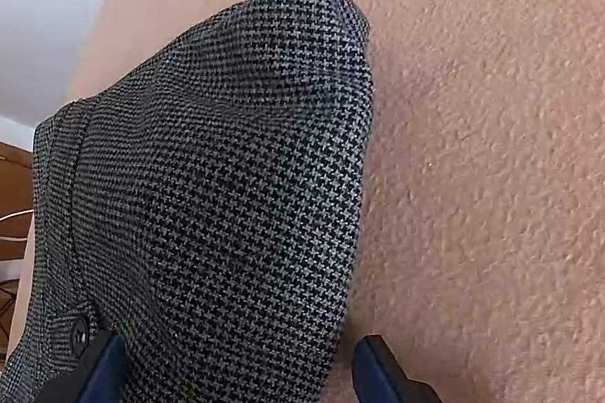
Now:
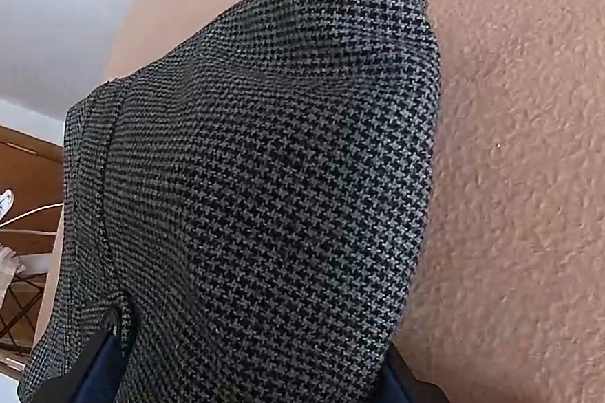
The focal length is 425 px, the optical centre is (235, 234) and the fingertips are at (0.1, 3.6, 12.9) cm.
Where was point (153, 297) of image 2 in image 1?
[119, 306]
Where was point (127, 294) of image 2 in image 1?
[95, 304]
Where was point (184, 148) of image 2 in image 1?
[143, 173]
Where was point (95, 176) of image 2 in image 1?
[63, 194]
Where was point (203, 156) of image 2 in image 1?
[159, 182]
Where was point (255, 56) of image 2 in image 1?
[207, 84]
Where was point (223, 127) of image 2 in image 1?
[176, 155]
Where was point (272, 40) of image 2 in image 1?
[223, 70]
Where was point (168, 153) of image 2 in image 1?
[129, 178]
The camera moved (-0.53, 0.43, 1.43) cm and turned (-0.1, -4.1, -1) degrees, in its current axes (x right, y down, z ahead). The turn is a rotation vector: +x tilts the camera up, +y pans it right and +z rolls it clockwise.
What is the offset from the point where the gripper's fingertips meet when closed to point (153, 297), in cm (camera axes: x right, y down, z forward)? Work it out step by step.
Same point in image 1: (119, 306)
Lens distortion: small
With the camera's turn undone = (119, 306) rotated by (0.1, 4.1, 1) degrees = (150, 302)
Shift in y = 302 - 297 = 5 px, too small to triangulate
Depth by eye ≈ 11.7 cm
Right of the camera = (x - centre x) × depth / focal length = (153 - 235) × 11.7 / 425 = -2.3 cm
Down from the camera = (y - centre y) × depth / focal length = (297 - 234) × 11.7 / 425 = 1.7 cm
Offset = (right, down, depth) - fingertips = (-2.3, 1.7, 11.7) - (0.1, 3.6, 12.9) = (-2.4, -1.9, -1.2) cm
Is that point where the fingertips would close? no
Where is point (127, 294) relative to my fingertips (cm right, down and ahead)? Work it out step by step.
Same point in image 1: (95, 304)
Lens distortion: small
With the camera's turn undone = (95, 304) rotated by (0.1, 4.1, 1) degrees = (127, 300)
Shift in y = 300 - 294 = 6 px, too small to triangulate
Depth by eye ≈ 12.9 cm
Right of the camera = (x - centre x) × depth / focal length = (127 - 235) × 12.9 / 425 = -3.3 cm
Down from the camera = (y - centre y) × depth / focal length = (294 - 234) × 12.9 / 425 = 1.8 cm
Offset = (right, down, depth) - fingertips = (-3.3, 1.8, 12.9) - (0.1, 3.6, 12.9) = (-3.4, -1.8, 0.0) cm
Is that point where the fingertips would close? maybe
